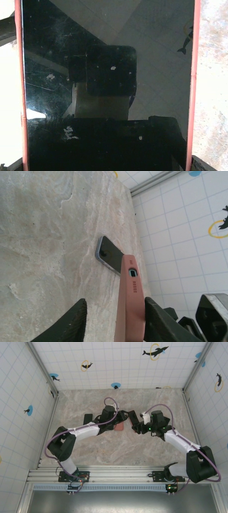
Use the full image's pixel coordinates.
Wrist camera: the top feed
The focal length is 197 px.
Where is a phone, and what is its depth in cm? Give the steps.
Position in the image: (108, 99)
Endpoints: (25, 94), (189, 94)
Size in the image = 189 - 25 = 164 px
Actual size ≈ 7.1 cm
Distance = focal length · actual size / size in the image = 197 · 7.1 / 164 = 8.5 cm
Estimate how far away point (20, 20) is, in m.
0.08
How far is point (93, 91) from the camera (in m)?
0.09
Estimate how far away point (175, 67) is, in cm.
8.4
